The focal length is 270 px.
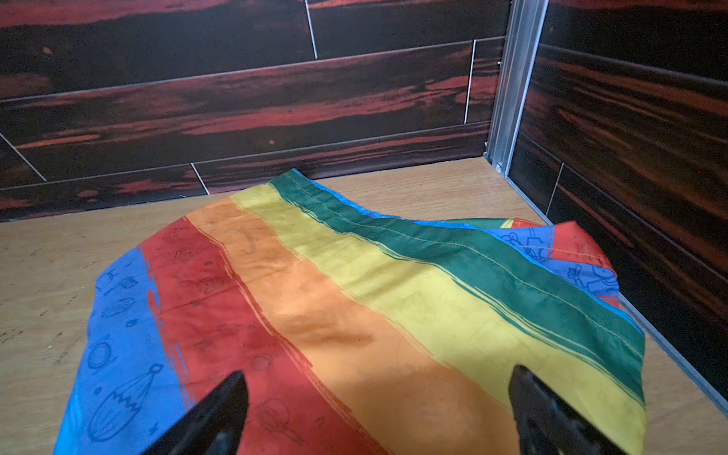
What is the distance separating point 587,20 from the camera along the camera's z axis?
28.4 cm

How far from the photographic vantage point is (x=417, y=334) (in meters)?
0.18

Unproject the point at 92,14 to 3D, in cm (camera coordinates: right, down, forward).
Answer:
(-32.0, -23.3, 32.4)

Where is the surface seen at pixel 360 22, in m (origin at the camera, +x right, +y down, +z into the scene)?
(-0.004, -0.252, 0.356)

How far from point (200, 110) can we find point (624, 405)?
1.717ft

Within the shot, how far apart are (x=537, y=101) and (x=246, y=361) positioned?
1.462 feet

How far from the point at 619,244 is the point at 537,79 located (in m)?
0.23

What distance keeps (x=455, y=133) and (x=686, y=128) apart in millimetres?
278

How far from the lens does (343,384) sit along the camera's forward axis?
0.16m

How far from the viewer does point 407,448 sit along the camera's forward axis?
13.8cm

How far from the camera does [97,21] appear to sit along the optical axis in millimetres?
327

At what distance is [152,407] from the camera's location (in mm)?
166

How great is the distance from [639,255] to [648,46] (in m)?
0.17

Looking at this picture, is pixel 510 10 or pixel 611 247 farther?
pixel 510 10

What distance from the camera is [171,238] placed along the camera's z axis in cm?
30.4

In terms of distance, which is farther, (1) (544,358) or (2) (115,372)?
(2) (115,372)

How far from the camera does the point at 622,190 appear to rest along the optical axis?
26.5 cm

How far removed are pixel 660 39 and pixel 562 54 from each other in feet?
0.37

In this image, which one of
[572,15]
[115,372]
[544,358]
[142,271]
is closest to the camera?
[544,358]

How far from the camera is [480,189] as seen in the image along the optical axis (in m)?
0.37

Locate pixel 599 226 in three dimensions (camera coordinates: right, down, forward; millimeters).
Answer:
(265, 0, 295)

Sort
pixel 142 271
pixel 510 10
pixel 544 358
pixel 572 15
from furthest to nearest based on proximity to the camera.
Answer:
pixel 510 10 > pixel 572 15 > pixel 142 271 > pixel 544 358

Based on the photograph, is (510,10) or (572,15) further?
(510,10)
